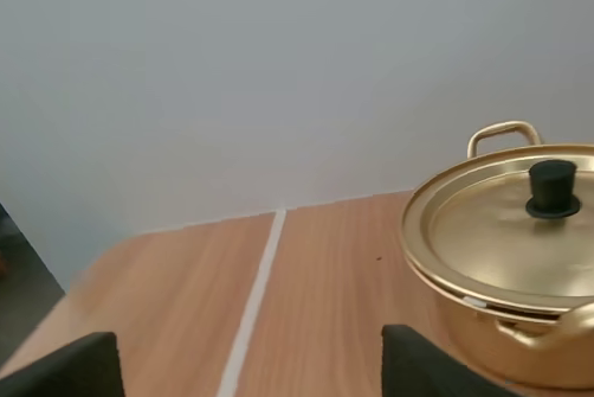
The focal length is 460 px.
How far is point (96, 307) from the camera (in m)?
0.448
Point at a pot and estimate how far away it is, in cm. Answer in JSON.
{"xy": [557, 346], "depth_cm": 20.1}
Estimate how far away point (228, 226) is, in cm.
52.1
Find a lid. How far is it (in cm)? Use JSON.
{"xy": [510, 234], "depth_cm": 25.1}
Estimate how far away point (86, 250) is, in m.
0.583
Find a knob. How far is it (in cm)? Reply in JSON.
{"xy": [553, 189], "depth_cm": 24.4}
